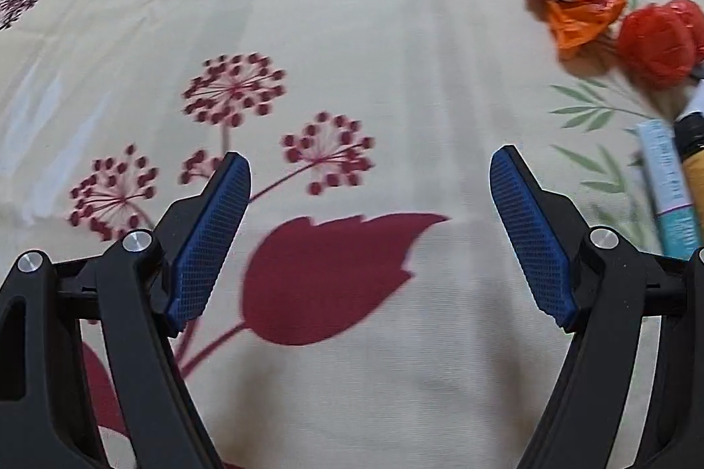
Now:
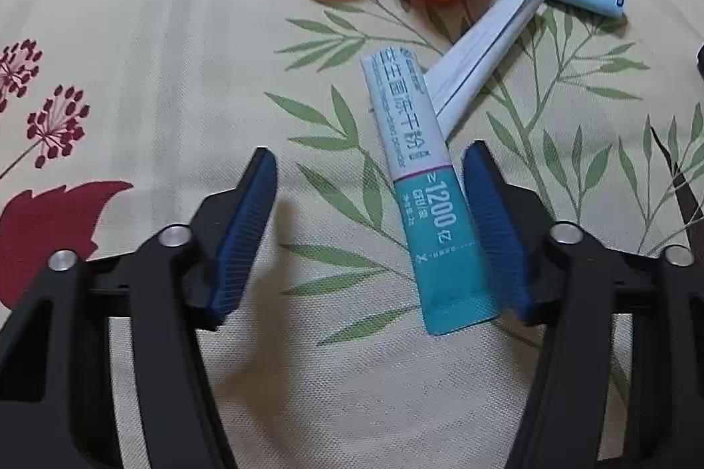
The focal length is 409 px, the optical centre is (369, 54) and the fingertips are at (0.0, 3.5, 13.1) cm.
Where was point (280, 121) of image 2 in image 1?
[570, 168]
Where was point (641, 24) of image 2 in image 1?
out of view
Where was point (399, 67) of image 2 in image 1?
[664, 134]
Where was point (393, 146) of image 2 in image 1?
[660, 190]
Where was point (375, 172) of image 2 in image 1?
[638, 209]
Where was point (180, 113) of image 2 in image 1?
[481, 155]
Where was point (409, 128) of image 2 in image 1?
[671, 177]
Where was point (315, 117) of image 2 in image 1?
[595, 167]
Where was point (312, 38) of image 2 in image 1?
[575, 103]
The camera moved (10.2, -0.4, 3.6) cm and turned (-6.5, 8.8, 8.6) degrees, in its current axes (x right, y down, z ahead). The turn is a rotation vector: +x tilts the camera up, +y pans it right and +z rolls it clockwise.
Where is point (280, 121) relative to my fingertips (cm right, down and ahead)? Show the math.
Same point in image 1: (570, 168)
Lens distortion: too large to triangulate
Depth by eye ≈ 14.6 cm
Right of the camera = (x − centre x) × depth ÷ focal length = (280 − 369) × 14.6 ÷ 409 = -3.2 cm
Down from the camera = (y − centre y) × depth ÷ focal length = (121 − 54) × 14.6 ÷ 409 = 2.4 cm
Offset = (right, down, depth) − fingertips = (-3.2, 2.4, 14.6) − (0.0, 3.5, 13.1) = (-3.2, -1.1, 1.5) cm
Is that point where the fingertips would close? no
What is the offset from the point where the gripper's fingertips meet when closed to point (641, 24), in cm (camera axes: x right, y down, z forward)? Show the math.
Same point in image 1: out of view, so can't triangulate
Depth by eye ≈ 17.2 cm
Right of the camera ≈ 13.6 cm
Down from the camera ≈ -1.5 cm
Offset = (right, down, depth) − fingertips = (13.6, -1.5, 17.2) − (0.0, 3.5, 13.1) = (13.6, -5.0, 4.1) cm
Is that point where the fingertips would close? no
